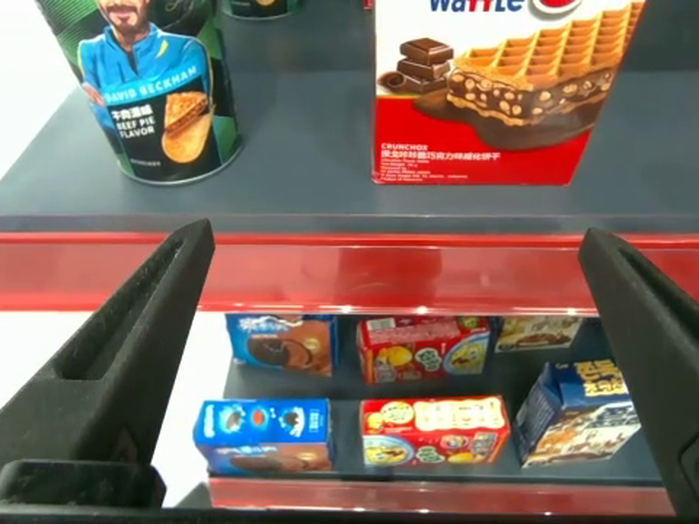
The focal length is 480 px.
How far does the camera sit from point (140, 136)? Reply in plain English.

It's about 0.227 meters away.

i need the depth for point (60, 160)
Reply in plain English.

That's 0.259 meters.

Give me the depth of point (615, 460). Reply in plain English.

I'd say 0.505 meters.

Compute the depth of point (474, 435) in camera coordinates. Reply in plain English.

0.477 meters.

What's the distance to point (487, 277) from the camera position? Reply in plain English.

The camera is 0.224 meters from point (487, 277).

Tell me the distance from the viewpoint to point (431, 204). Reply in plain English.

About 0.225 meters from the camera.

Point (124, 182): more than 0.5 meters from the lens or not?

No

